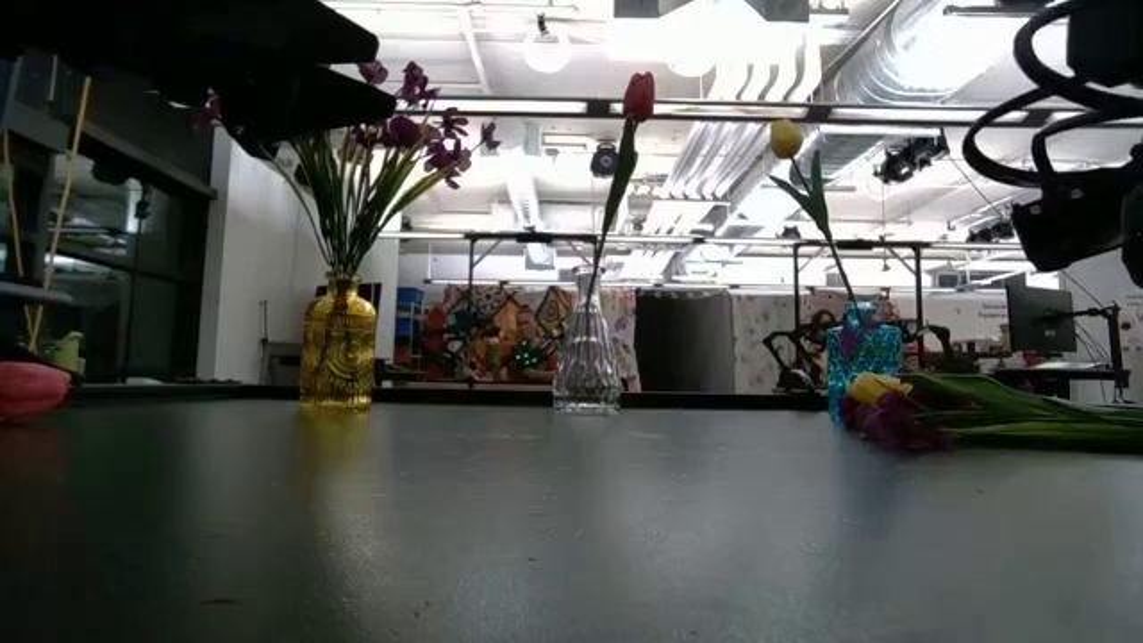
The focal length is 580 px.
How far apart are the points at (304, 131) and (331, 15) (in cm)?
8.2
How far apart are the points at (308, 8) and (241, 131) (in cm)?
11.0
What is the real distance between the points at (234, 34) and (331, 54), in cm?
3.6
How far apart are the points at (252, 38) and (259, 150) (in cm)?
11.2
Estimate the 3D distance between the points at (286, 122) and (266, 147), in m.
0.04
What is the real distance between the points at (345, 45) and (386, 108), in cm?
5.6
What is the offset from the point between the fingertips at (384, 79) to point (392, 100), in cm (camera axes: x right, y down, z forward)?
-0.4, 0.1, 2.4
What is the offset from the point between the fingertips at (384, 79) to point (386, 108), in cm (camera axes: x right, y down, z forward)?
-0.7, 0.5, 2.3
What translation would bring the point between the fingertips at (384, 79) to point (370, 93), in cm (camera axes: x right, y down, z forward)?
-1.5, -0.2, 2.3
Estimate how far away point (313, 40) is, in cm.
24.5
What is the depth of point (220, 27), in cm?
23.1
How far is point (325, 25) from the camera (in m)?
0.25
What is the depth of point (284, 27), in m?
0.24
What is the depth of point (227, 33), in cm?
23.2
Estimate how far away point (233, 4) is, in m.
0.24
